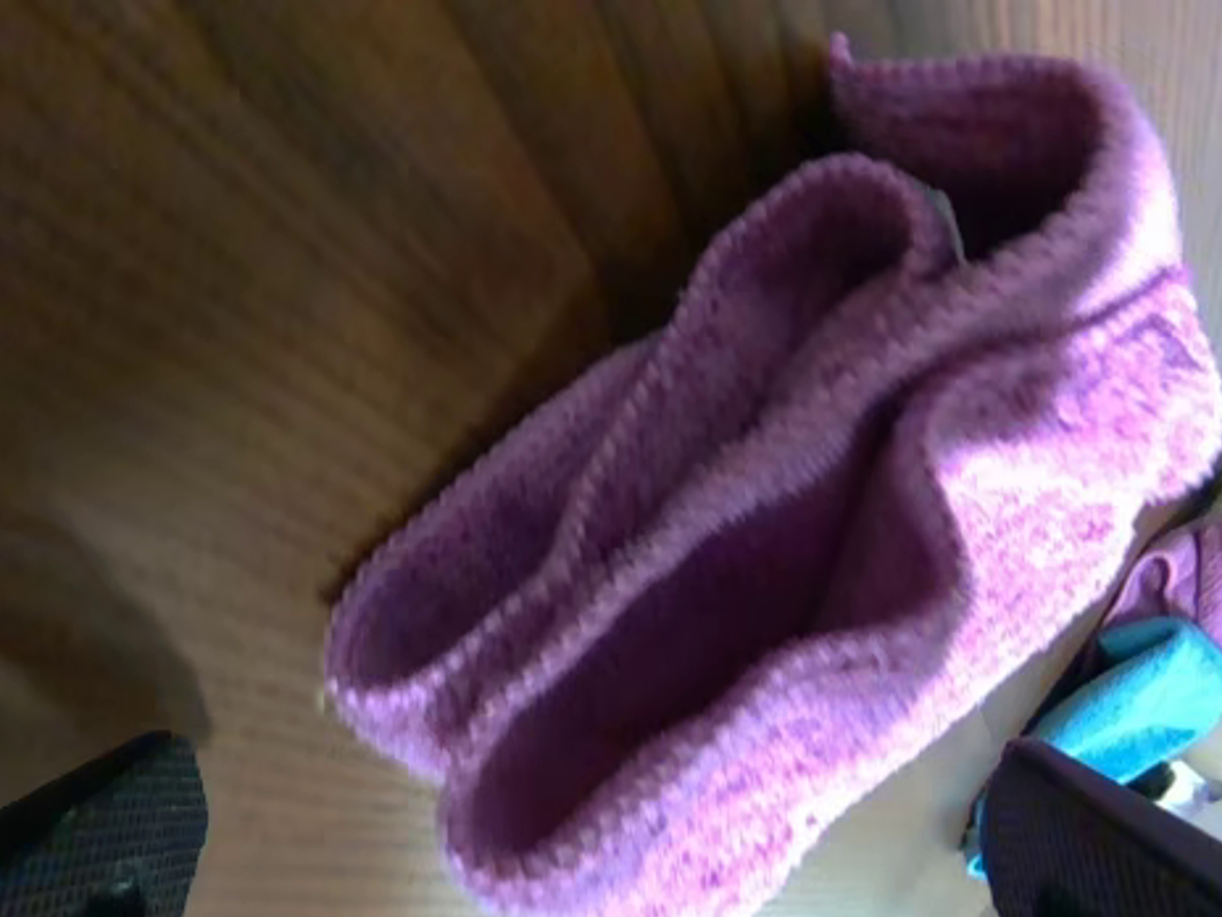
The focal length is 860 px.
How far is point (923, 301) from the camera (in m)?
0.090
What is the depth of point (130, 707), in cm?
9.5
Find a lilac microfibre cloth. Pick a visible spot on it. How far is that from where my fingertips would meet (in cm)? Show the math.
Where the fingertips would meet: at (575, 778), depth ≈ 9.5 cm
Lilac microfibre cloth: at (762, 552), depth ≈ 9.6 cm
Ahead = object depth - fingertip depth = 9.6 - 9.5 = 0.1 cm
Right of the fingertips ≈ 2.1 cm
Down from the fingertips ≈ -2.5 cm
Distance = sqrt(ahead^2 + right^2 + down^2) = sqrt(0.1^2 + 2.1^2 + (-2.5)^2) = 3.3 cm
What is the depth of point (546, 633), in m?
0.095
